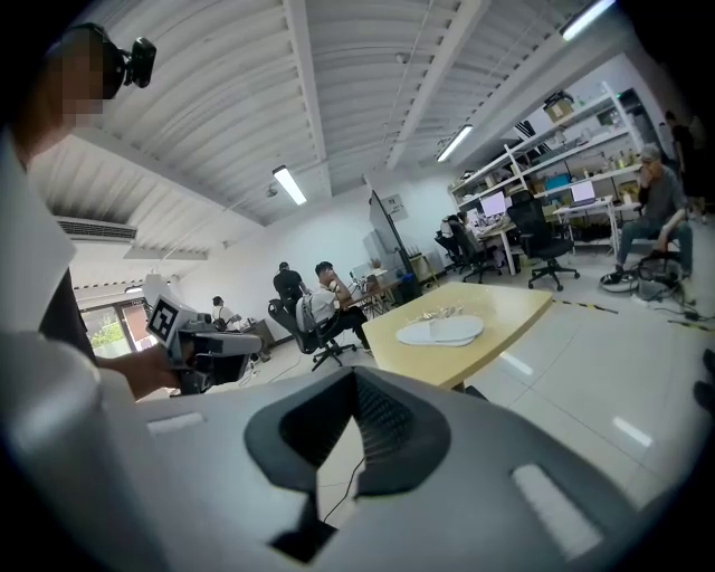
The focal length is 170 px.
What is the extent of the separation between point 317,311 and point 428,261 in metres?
2.782

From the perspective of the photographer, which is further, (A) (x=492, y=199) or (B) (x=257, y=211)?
(B) (x=257, y=211)

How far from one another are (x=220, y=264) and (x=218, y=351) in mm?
4585

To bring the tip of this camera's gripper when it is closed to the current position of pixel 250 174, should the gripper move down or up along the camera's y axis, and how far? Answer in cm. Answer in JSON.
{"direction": "up", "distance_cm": 166.8}

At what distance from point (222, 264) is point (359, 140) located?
3.996 metres

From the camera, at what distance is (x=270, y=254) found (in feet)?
11.667

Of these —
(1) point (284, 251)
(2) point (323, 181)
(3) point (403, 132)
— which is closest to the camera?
(3) point (403, 132)

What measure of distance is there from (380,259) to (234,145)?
9.062 ft

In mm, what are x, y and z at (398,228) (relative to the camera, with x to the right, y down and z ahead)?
(923, -1223, 3520)

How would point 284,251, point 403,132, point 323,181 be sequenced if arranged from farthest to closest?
1. point 284,251
2. point 323,181
3. point 403,132

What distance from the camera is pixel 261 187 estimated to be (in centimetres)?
236.2

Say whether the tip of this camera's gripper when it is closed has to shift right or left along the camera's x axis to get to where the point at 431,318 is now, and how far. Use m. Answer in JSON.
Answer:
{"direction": "right", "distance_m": 0.313}

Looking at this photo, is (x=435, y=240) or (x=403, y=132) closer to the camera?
(x=403, y=132)

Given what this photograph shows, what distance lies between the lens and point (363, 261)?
3.670m

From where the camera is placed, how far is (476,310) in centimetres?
53.6

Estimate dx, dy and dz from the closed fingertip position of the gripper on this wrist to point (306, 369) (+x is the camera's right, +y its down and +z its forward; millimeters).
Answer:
(-698, 1163, 2115)

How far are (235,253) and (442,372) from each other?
4.527 meters

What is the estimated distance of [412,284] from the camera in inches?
96.11

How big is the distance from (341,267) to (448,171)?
3.806 metres

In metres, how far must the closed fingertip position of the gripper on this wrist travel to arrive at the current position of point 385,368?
0.428

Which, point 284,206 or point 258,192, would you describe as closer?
point 258,192

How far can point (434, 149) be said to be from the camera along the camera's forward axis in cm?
318.4

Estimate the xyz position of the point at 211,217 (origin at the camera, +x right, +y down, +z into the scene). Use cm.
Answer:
(-251.0, -117.1, 229.5)

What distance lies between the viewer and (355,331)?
193.0 cm

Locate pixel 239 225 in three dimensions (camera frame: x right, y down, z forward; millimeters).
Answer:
(-2598, -1329, 3227)

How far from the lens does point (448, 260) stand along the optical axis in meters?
3.690

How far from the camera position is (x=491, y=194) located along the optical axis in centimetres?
263.3
